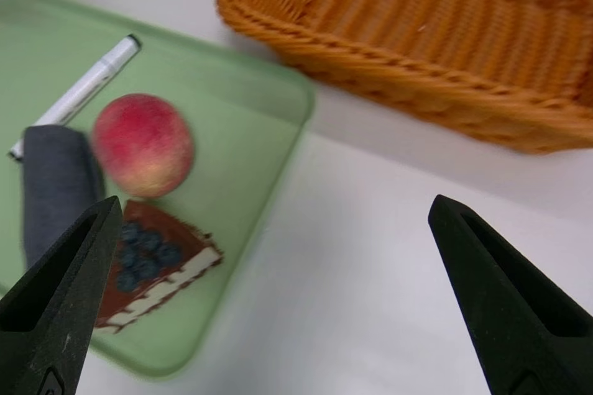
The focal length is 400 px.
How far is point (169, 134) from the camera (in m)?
0.279
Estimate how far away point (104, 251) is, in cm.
10.6
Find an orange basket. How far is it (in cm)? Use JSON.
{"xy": [508, 70], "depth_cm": 30.8}
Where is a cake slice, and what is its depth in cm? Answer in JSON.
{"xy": [165, 255], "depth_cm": 26.0}
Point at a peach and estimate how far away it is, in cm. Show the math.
Location: (143, 149)
Opposite edges: (114, 100), (173, 189)
Size in pixels = √((173 - 114)² + (189 - 100)²) = 107 px
Actual size ≈ 7.3 cm
Distance from the camera = focal length × actual size / size in pixels = 400 × 7.3 / 107 = 27.3 cm
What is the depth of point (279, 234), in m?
0.308
